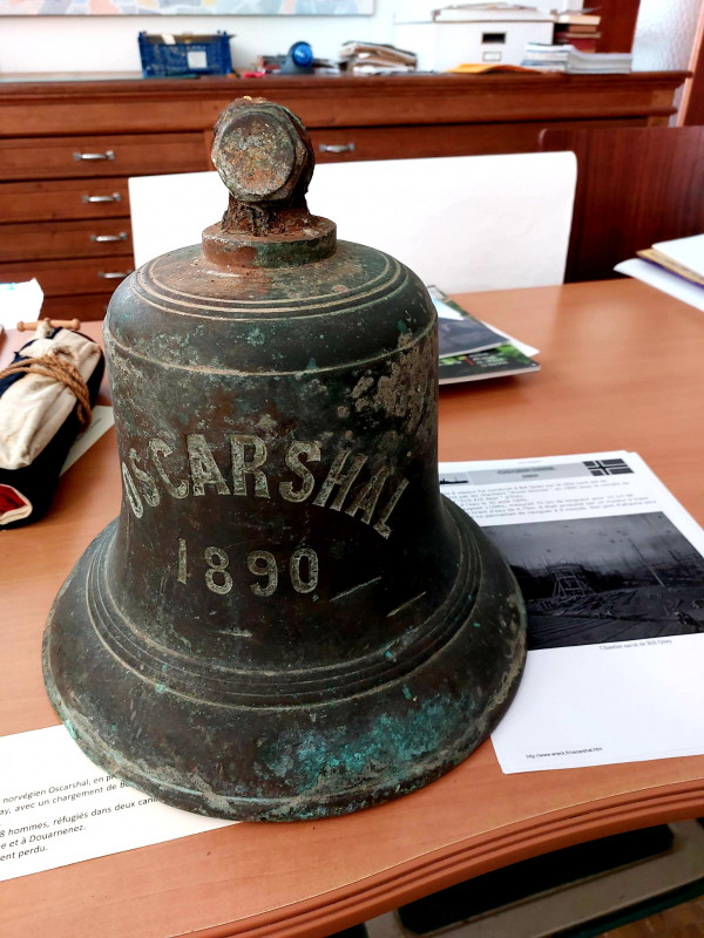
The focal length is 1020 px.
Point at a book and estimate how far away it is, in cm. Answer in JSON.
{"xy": [484, 349], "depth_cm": 91.7}
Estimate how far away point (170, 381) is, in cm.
46.9
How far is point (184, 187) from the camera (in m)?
1.093
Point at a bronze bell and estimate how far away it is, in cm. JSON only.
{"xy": [278, 521], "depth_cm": 48.9}
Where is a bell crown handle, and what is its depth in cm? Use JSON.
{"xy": [265, 190], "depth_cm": 47.0}
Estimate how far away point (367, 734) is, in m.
0.505
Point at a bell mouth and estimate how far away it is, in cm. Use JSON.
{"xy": [290, 733], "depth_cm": 49.9}
